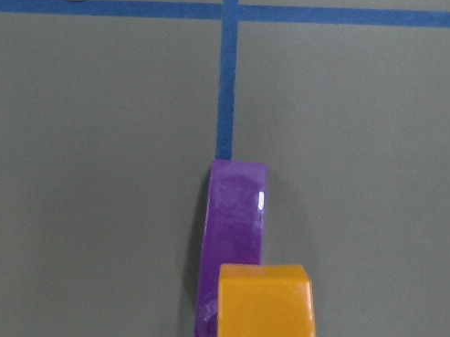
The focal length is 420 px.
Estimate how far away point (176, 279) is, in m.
0.252
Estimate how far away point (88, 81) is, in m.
0.258
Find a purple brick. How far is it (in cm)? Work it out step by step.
Position in the image: (237, 189)
Edges: (202, 253), (260, 259)
Size in the image = sqrt((260 - 202)^2 + (259 - 253)^2) = 58 px
Real size ≈ 3.0 cm
Distance = focal length * real size / size in the image = 420 * 3.0 / 58 = 21.7 cm
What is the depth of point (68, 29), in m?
0.259
